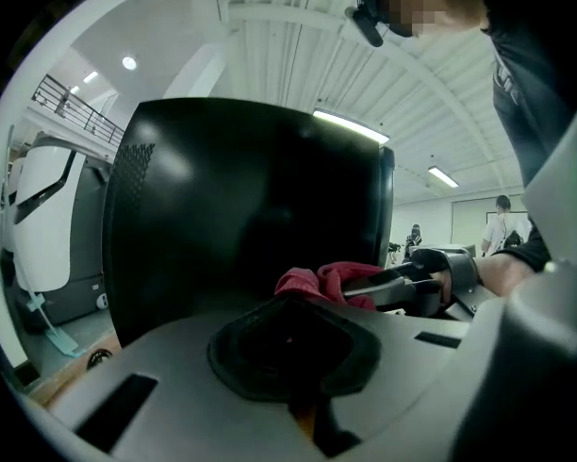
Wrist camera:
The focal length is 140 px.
If you measured straight from the spot at pixel (327, 104) to the spot at pixel (364, 106) with a ruler, what would you get? 0.54 m
How much farther from the viewer is the spot at pixel (389, 141) than the spot at pixel (383, 137)? The spot at pixel (389, 141) is farther by 0.42 m.
What is the direct line distance between the spot at pixel (383, 137) and the spot at pixel (388, 129)? Looks like 0.44 m.
Is the spot at pixel (327, 104) less than 3 m from the camera? Yep.
Is the spot at pixel (388, 129) farther from the camera than the spot at pixel (364, 106), or is it the other way around? the spot at pixel (388, 129)
What distance is there between the spot at pixel (377, 130) and the spot at pixel (389, 141)? Straight line: 0.81 m.
From where this photo was taken, how far away is the spot at pixel (377, 130)? 1.57 m from the camera.
